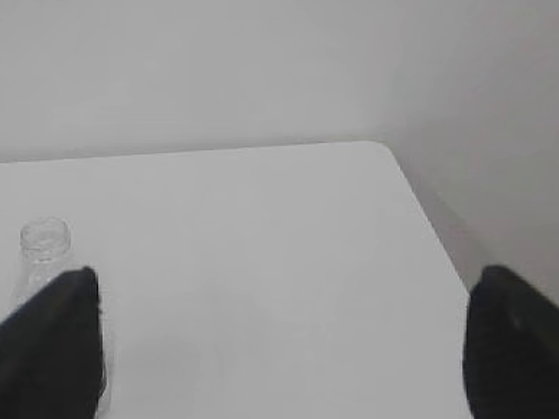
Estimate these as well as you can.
Query: Distance of the spot at (445, 305) from camera < 0.3 m? Yes or no?
Result: No.
Query: camera to the spot at (123, 143) distance pls
Tell me briefly.
Result: Around 0.818 m.
Query: depth of the spot at (104, 233) relative to the spot at (299, 396), how much more
Tell me briefly.
Result: 0.136 m behind.
Query: Taking depth into account, what's the distance between the bottle seen at (44, 256) and the spot at (104, 233)? Tell me briefly.
Result: The distance is about 0.238 m.
